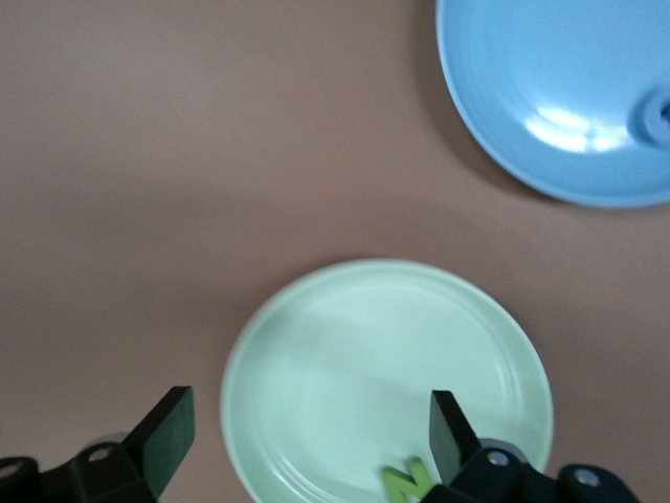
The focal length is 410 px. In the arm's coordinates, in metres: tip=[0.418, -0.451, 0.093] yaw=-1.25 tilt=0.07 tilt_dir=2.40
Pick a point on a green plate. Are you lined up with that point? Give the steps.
Green plate: pixel (333, 369)
Spot straight below the gripper: (332, 334)
Offset right in the picture ≈ 0.000 m
Offset up in the picture ≈ -0.023 m
Picture right, in the arm's axes = (cos(yaw), sin(yaw)) = (cos(-1.25), sin(-1.25)) = (0.315, -0.949)
Picture up, in the arm's axes = (-sin(yaw), cos(yaw)) = (0.949, 0.315)
Move = offset right * picture right + offset up * picture up = 0.000 * (0.315, -0.949) + (-0.023) * (0.949, 0.315) = (-0.022, -0.007) m
Goal = tip + move = (0.418, -0.451) + (-0.022, -0.007) = (0.396, -0.458) m
Length of the move = sqrt((-0.022)^2 + (-0.007)^2) = 0.023 m
Lined up (within 0.02 m)? 0.023 >= 0.02, so no
